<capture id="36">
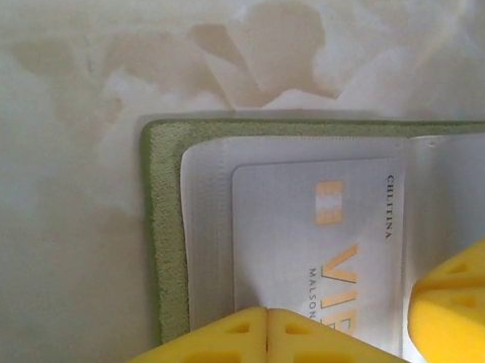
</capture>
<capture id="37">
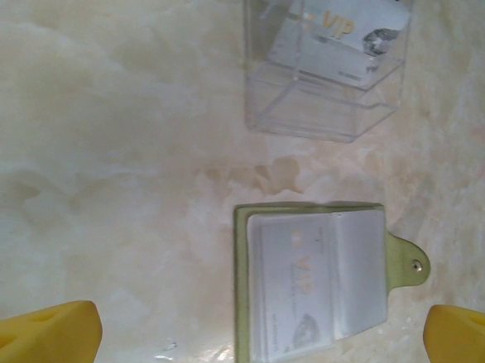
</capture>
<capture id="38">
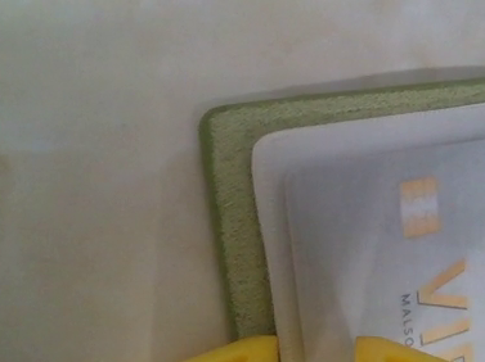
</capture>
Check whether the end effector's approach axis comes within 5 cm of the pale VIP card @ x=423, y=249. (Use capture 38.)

yes

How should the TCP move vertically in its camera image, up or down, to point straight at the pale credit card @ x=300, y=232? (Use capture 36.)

up

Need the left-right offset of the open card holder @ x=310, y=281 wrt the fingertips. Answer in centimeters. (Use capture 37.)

3.4 right

